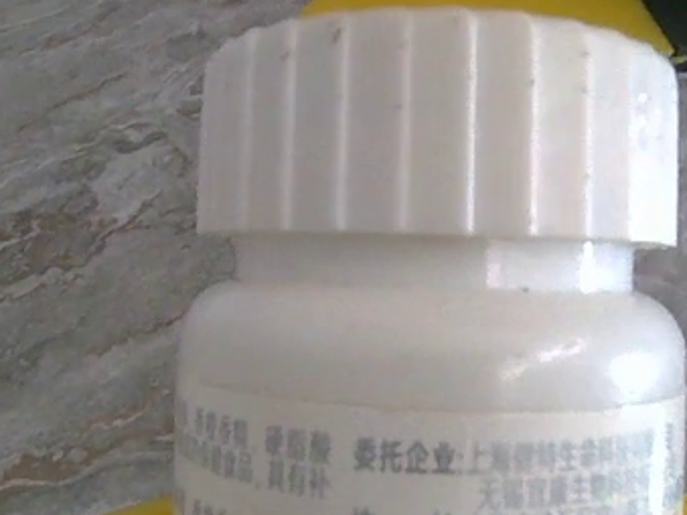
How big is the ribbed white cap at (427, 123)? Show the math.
True size ~ 3.7 cm
Edges: (203, 118), (675, 129)
Apparent size = sqrt((675 - 203)**2 + (129 - 118)**2) = 472 px
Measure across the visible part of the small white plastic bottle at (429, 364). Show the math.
True size ~ 3.9 cm
Edges: (182, 359), (684, 371)
Apparent size = sqrt((684 - 182)**2 + (371 - 359)**2) = 502 px
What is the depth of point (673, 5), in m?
0.14
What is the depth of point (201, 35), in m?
0.45
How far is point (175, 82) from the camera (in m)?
0.42
